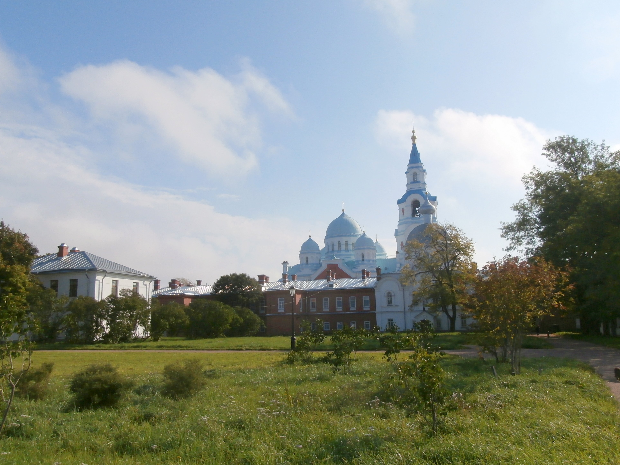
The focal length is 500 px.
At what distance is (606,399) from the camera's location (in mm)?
9494

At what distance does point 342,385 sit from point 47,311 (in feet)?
94.7

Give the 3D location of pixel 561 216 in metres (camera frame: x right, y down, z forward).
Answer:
(15.55, -1.01, 30.58)

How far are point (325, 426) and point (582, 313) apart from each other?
32.3m

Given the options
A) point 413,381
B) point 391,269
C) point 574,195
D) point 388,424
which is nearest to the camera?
point 388,424

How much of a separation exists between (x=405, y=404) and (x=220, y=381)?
17.9 ft

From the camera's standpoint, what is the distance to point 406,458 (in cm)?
565

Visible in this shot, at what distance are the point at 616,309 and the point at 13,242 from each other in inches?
1459

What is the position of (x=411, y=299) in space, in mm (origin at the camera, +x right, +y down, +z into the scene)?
(9516, 6331, 46927)

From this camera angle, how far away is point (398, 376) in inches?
333

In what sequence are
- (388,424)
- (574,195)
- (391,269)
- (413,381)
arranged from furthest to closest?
(391,269)
(574,195)
(413,381)
(388,424)

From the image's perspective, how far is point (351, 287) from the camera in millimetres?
49759

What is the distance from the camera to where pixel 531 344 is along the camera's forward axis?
83.2 feet

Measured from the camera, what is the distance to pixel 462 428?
678 cm

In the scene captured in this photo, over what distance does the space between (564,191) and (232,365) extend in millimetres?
24522

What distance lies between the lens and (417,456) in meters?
5.68

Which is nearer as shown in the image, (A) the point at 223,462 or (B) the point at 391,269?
(A) the point at 223,462

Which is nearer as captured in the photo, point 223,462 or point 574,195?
point 223,462

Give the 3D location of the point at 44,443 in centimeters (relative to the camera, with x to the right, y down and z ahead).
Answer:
(-357, 285, 694)

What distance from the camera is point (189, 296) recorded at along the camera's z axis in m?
51.7

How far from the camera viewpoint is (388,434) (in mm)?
6578

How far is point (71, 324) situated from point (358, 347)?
2439cm
